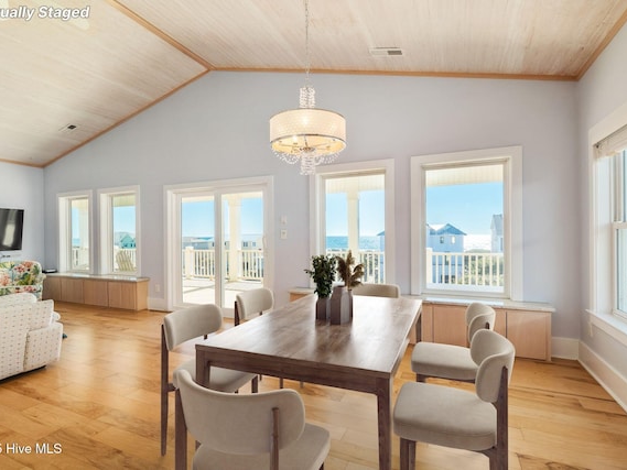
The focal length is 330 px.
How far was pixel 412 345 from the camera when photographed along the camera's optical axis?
143 inches

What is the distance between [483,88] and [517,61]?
47cm

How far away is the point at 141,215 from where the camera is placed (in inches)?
220

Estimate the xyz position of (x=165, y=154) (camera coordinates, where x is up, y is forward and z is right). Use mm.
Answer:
(1311, 5395, -2405)

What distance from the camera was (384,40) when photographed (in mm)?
3128

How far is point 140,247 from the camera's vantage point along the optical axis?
5.61 meters

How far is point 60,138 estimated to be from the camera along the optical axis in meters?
5.90

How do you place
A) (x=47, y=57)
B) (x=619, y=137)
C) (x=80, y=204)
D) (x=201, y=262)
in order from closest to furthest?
(x=619, y=137) < (x=47, y=57) < (x=201, y=262) < (x=80, y=204)

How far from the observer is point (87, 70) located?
173 inches

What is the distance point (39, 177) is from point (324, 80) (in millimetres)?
6322

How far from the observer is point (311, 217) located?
14.2ft

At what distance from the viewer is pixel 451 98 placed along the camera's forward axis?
12.0ft

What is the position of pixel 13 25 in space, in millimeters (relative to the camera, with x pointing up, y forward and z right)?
(2212, 3500, -3166)

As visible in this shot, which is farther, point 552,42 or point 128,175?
point 128,175

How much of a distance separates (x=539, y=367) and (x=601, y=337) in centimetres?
57

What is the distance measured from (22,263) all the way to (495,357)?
6480 mm

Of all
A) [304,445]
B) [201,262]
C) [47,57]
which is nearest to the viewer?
[304,445]

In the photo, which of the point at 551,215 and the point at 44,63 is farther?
the point at 44,63

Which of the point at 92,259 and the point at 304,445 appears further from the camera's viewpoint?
the point at 92,259

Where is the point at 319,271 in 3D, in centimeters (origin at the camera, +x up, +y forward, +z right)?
(-22, 199, 3)

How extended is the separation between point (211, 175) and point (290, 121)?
10.4 feet

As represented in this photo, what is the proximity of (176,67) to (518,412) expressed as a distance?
5487 mm

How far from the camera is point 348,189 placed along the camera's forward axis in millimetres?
4273
